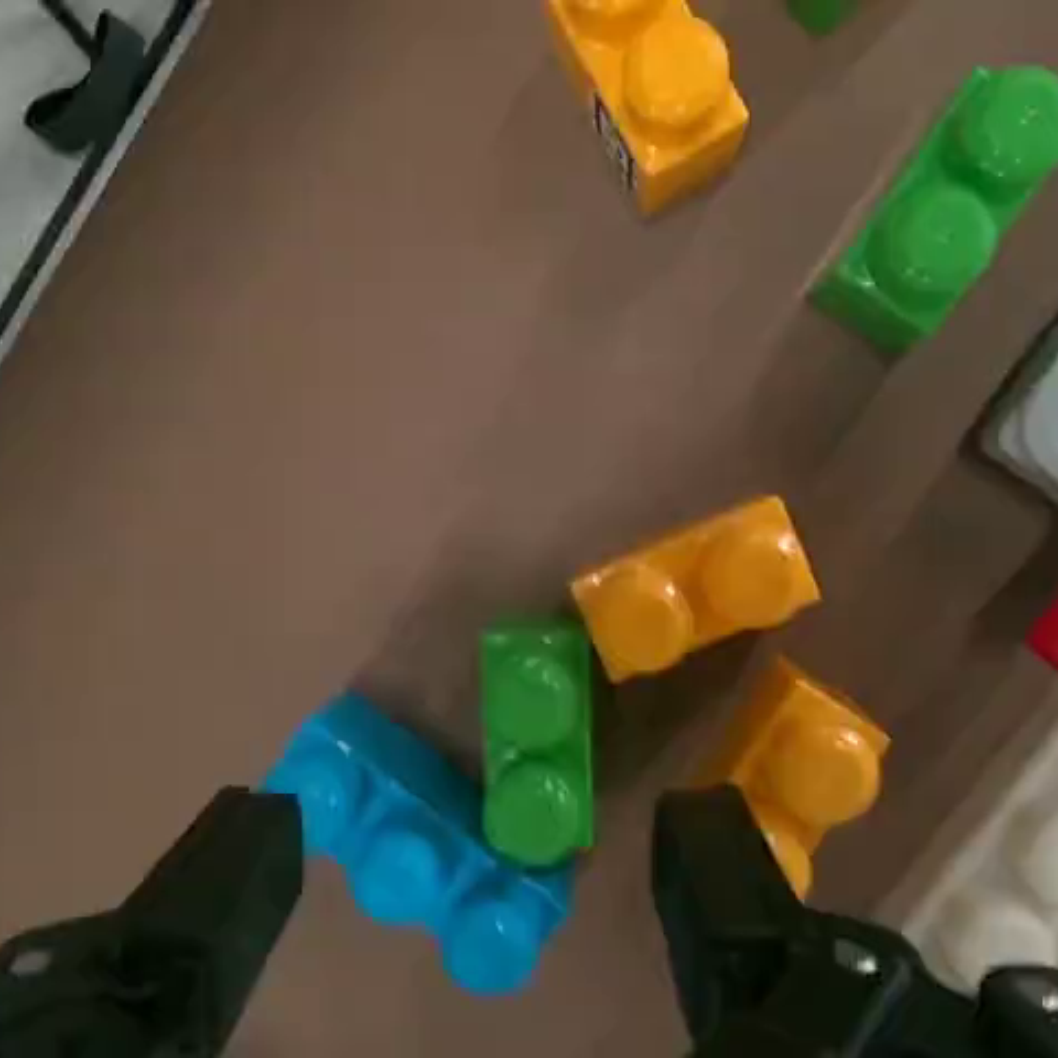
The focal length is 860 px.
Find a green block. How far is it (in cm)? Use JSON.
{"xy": [536, 737], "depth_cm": 22.4}
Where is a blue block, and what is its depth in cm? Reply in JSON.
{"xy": [406, 840], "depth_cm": 23.2}
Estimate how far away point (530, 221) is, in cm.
26.8
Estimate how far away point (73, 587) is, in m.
0.295
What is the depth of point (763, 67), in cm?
25.7
